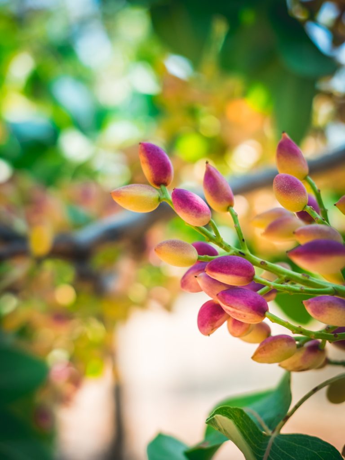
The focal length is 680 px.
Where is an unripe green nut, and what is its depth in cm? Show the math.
Location: (137, 197)
Edge pixels: (111, 194), (159, 200)
Apparent size = √((159 − 111)² + (200 − 194)²) = 48 px
True size ≈ 2.1 cm
Depth = focal length × true size ÷ apparent size = 680 × 2.1 ÷ 48 = 29.8 cm
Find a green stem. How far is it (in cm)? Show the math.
Location: (294, 287)
Edge pixels: (254, 280), (333, 294)
Apparent size = √((333 − 254)² + (294 − 280)²) = 80 px
True size ≈ 3.2 cm
Depth = focal length × true size ÷ apparent size = 680 × 3.2 ÷ 80 = 27.2 cm
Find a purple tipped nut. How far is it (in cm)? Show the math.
Location: (231, 270)
Edge pixels: (206, 266), (254, 274)
Apparent size = √((254 − 206)² + (274 − 266)²) = 49 px
True size ≈ 2.0 cm
Depth = focal length × true size ÷ apparent size = 680 × 2.0 ÷ 49 = 27.8 cm
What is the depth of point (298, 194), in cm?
29.1
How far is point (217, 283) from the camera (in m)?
0.28
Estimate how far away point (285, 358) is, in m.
0.29
